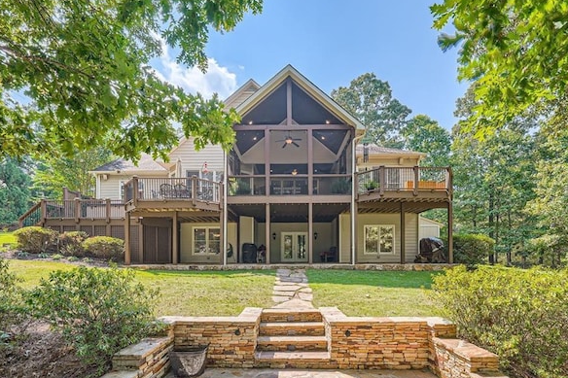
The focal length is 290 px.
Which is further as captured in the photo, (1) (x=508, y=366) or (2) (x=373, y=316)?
(2) (x=373, y=316)

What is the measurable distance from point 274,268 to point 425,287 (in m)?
5.45

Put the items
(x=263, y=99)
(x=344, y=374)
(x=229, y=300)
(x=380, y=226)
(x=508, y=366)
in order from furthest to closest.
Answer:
(x=380, y=226)
(x=263, y=99)
(x=229, y=300)
(x=344, y=374)
(x=508, y=366)

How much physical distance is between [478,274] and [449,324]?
39.0 inches

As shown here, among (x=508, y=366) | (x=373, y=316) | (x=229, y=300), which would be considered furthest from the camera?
(x=229, y=300)

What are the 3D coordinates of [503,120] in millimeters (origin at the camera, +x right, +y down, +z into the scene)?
(2808, -868, 3652)

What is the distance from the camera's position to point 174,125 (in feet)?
15.2

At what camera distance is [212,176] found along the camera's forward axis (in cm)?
1525

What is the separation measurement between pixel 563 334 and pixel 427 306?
2.43m

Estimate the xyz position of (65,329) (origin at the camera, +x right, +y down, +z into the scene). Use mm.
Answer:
(-2769, 1796, 3718)

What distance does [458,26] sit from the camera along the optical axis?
2415 mm

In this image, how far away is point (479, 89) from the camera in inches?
118

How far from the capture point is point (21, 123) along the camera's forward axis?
15.4ft

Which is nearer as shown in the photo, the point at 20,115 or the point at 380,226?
the point at 20,115

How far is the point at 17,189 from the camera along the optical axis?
2774 cm

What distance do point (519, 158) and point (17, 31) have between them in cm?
2256

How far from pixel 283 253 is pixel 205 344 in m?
11.7

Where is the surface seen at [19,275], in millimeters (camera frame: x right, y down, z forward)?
(-7592, 2501, 8489)

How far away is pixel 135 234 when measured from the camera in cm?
1488

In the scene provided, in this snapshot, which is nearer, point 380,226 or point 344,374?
point 344,374

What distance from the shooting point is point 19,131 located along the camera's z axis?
465 centimetres

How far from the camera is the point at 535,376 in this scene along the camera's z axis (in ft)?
11.8

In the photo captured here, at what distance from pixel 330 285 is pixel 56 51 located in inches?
295
